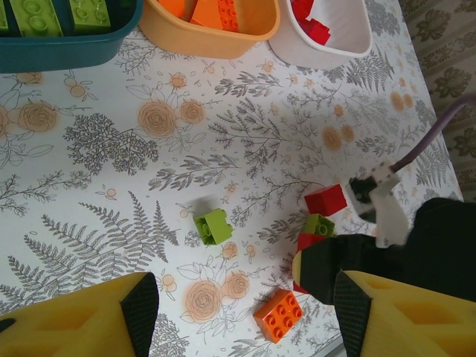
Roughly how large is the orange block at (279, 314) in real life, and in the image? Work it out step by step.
Actual span ≈ 5.0 cm
Opposite edges: (262, 331), (295, 300)
Apparent span = √((295 − 262)² + (331 − 300)²) = 45 px
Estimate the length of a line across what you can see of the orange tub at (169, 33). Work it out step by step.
Actual span ≈ 14.8 cm
Opposite edges: (141, 29), (277, 29)
Apparent span = 277 − 141 = 136 px
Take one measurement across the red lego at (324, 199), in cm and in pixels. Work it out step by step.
Actual span ≈ 3.4 cm
Opposite edges: (321, 189), (330, 214)
Apparent span = √((330 − 321)² + (214 − 189)²) = 27 px
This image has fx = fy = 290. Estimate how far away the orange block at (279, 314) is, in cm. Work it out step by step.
Depth = focal length × actual span ÷ apparent span = 290 × 5.0 ÷ 45 = 32.2 cm
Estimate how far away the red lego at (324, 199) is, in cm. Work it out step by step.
Depth = focal length × actual span ÷ apparent span = 290 × 3.4 ÷ 27 = 36.5 cm
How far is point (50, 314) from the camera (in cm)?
6.6
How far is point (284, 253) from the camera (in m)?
0.354
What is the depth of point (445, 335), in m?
0.056
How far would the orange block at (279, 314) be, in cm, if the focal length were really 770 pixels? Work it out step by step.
Depth = focal length × actual span ÷ apparent span = 770 × 5.0 ÷ 45 = 85.6 cm
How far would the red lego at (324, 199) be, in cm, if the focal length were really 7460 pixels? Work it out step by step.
Depth = focal length × actual span ÷ apparent span = 7460 × 3.4 ÷ 27 = 939.4 cm
